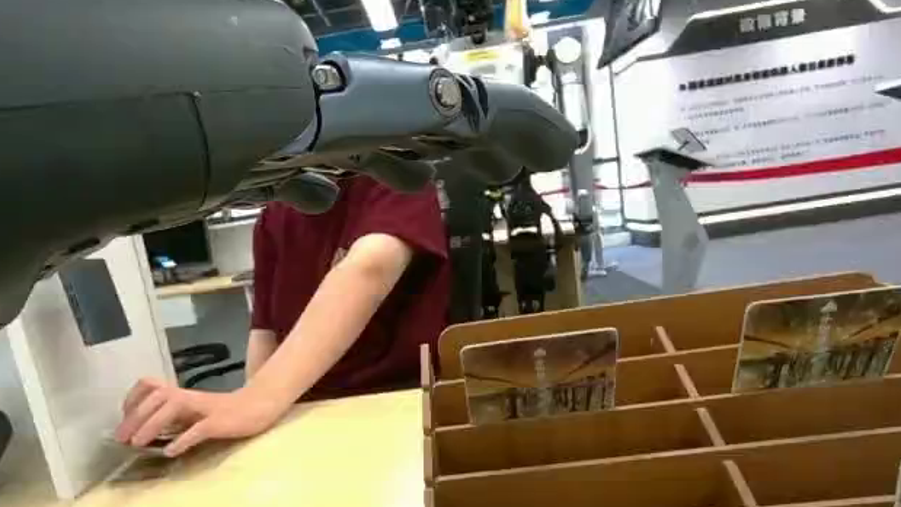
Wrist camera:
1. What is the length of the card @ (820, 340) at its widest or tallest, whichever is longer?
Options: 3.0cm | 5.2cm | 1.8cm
5.2cm
